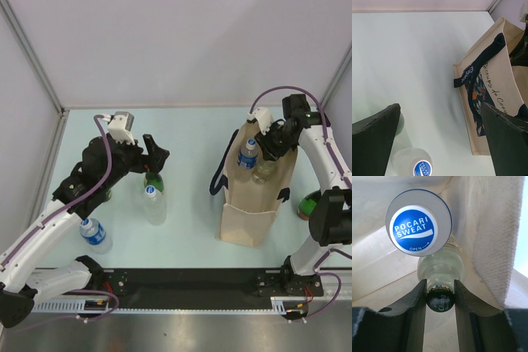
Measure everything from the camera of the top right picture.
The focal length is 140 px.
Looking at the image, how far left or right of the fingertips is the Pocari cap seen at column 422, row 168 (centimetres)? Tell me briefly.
About 2.7 centimeters to the left, I think.

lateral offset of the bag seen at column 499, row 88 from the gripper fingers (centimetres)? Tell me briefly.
Best guess: 13.8 centimeters to the right.

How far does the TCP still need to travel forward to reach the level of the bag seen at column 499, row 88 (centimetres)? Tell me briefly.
The bag seen at column 499, row 88 is 13.4 centimeters ahead.

